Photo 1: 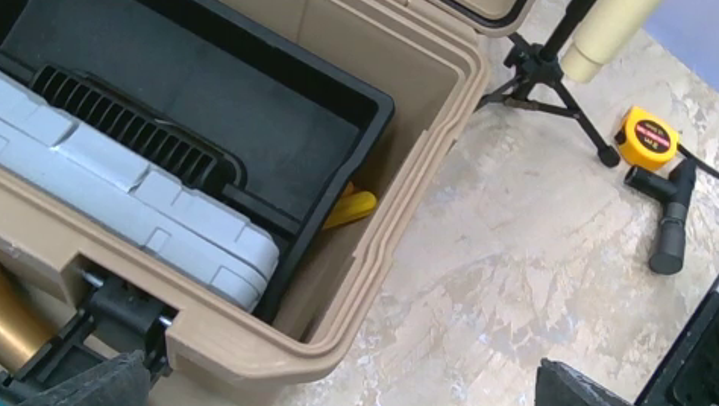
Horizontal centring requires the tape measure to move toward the left.
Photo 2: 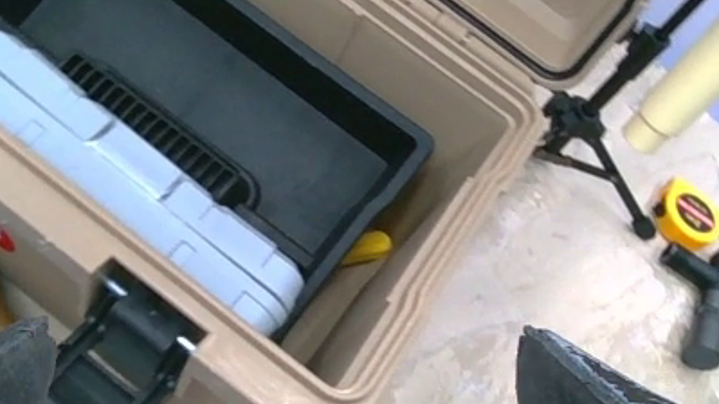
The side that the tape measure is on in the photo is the right.
